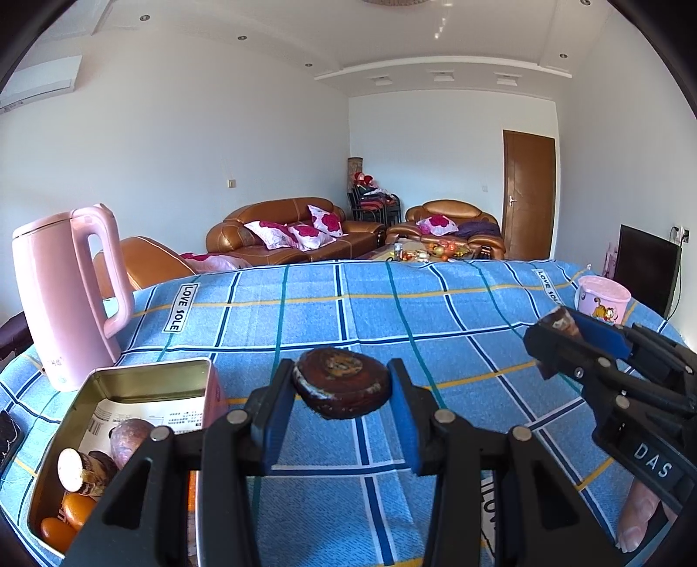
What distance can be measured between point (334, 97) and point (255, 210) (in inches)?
106.20

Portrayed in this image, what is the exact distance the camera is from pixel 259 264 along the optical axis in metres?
1.870

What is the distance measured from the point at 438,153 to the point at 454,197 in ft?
2.479

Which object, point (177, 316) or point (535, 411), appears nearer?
point (535, 411)

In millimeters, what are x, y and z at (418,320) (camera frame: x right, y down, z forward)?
(99, 29, 330)

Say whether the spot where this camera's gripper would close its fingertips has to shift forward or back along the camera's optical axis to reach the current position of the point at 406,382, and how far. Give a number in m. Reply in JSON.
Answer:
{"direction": "back", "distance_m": 0.033}

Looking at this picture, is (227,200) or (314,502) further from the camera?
(227,200)

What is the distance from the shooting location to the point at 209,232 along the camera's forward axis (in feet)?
7.459

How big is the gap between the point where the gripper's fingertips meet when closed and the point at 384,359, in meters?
0.156

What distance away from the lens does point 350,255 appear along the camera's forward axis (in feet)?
8.928

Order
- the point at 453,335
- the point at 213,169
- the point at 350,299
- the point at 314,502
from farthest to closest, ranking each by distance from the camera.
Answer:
1. the point at 213,169
2. the point at 350,299
3. the point at 453,335
4. the point at 314,502

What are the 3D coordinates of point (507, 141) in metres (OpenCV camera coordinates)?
(2.526, -2.368, 2.934)

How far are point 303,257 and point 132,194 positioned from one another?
1584mm

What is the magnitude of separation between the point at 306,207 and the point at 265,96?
1.546 metres

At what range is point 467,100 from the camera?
295.2cm

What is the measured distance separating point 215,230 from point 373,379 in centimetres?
251.4

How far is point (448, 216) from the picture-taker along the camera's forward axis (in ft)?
11.067

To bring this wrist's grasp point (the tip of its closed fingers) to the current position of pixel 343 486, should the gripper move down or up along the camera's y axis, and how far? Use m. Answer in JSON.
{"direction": "down", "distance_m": 0.091}

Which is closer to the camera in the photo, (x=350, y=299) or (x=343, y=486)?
(x=343, y=486)

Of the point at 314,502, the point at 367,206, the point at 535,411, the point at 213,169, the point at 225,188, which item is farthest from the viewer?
the point at 367,206

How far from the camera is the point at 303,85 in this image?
111.83 inches

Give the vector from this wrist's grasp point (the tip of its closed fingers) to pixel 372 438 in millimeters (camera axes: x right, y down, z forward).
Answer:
(24, 74, 55)

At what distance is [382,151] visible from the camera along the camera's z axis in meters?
3.901

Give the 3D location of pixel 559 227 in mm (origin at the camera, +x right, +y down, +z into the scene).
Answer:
(3345, -1085, 2950)

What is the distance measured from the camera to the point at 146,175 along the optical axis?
1.598 meters

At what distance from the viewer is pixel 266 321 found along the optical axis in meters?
0.328

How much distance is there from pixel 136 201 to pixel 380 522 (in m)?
2.420
